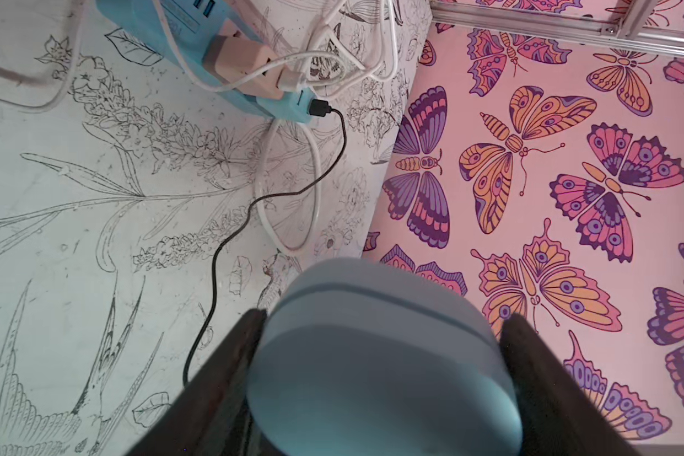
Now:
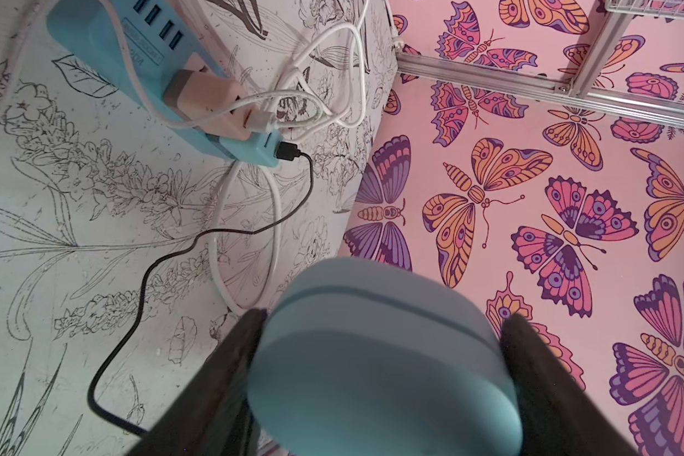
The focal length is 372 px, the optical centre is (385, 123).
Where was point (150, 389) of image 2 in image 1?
[216, 314]
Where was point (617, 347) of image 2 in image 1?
[657, 291]
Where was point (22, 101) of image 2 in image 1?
[85, 72]
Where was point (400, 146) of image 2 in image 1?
[437, 97]
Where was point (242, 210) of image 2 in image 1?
[284, 163]
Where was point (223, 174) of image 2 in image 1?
[264, 130]
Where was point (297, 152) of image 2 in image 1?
[328, 108]
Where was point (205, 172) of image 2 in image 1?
[247, 129]
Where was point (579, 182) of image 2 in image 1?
[624, 128]
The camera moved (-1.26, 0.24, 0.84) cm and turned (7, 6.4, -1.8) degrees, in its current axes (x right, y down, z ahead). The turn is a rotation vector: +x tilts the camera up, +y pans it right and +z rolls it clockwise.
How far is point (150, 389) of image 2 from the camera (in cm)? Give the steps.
In image 1: (216, 314)
Lens distortion: small, but non-square pixels can throw off triangulation
Estimated depth: about 32.3 cm
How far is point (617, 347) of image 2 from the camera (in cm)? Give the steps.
In image 1: (657, 291)
Lens distortion: small, but non-square pixels can throw off triangulation
Estimated depth: about 59.8 cm
